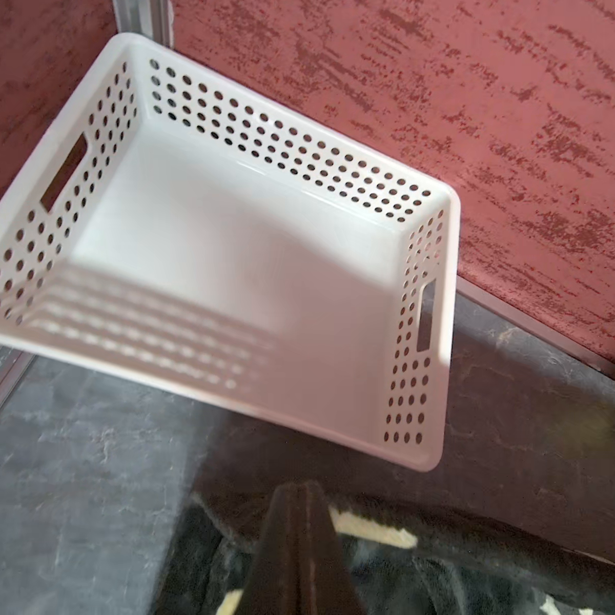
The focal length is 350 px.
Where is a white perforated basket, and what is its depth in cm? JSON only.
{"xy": [231, 263], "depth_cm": 34.2}
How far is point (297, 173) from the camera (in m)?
0.37
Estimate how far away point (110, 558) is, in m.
0.25
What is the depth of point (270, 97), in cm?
33.8
